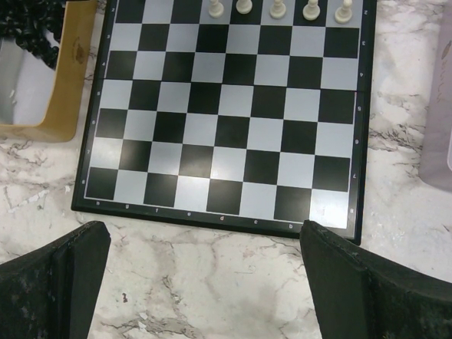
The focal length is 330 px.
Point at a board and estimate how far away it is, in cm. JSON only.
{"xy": [227, 128], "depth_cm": 32.4}
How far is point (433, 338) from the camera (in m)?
0.059
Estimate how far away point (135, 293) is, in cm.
33.5
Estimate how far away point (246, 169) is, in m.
0.316
